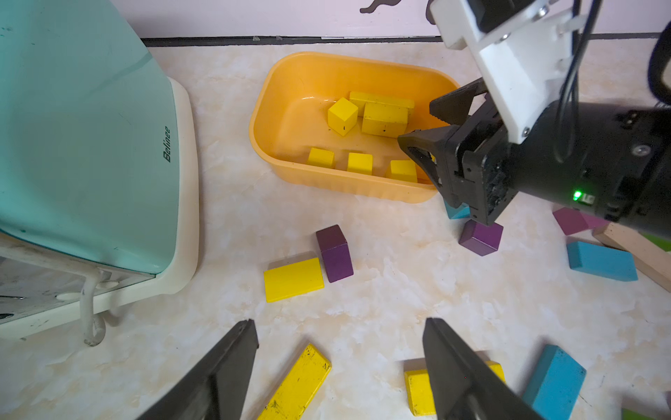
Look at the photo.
(1) Please say whether the purple block at x=334, y=248 is too wide for gripper fingers that open to 0.06 m.
[A] No [B] Yes
Solution: [A] No
(2) Camera-relative depth: does the yellow bar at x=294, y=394 move closer or farther to get to the orange-yellow plastic tub at x=308, y=79?
[A] farther [B] closer
Solution: [A] farther
(3) Against the orange-yellow plastic tub at x=308, y=79, is the yellow bar down or up in the picture?
[A] down [B] up
Solution: [A] down
